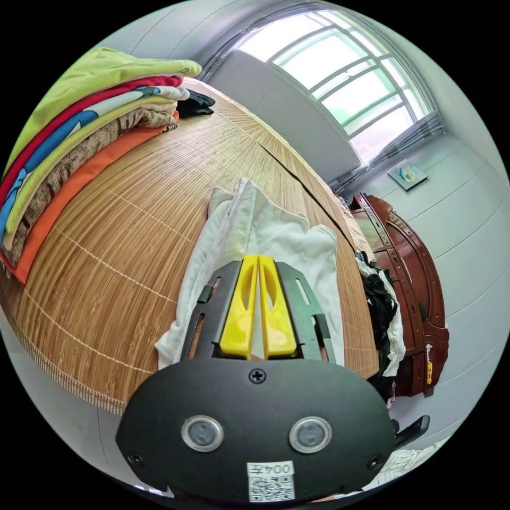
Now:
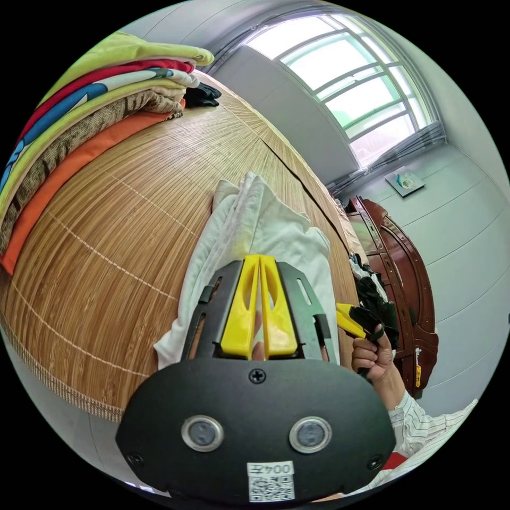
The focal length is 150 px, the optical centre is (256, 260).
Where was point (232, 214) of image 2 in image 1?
[226, 219]
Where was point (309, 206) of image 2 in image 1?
[310, 206]
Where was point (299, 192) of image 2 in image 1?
[299, 192]
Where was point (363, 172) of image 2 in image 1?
[365, 168]
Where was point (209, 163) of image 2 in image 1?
[204, 172]
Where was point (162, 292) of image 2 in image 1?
[161, 295]
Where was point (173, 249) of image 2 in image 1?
[171, 256]
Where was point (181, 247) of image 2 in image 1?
[178, 254]
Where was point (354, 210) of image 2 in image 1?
[358, 207]
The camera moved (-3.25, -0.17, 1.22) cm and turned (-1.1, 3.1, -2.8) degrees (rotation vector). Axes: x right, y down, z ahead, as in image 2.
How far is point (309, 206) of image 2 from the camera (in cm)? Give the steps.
Match in image 1: (310, 206)
Lens distortion: small
Without the rotation = (310, 206) rotated by (1.1, -3.1, 2.8) degrees = (304, 206)
Shift in x = 304 - 309 = -5 px, too small to triangulate
Depth by eye: about 109.3 cm
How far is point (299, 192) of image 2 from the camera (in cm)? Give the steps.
Match in image 1: (299, 192)
Lens distortion: too large to triangulate
Depth by eye: about 105.5 cm
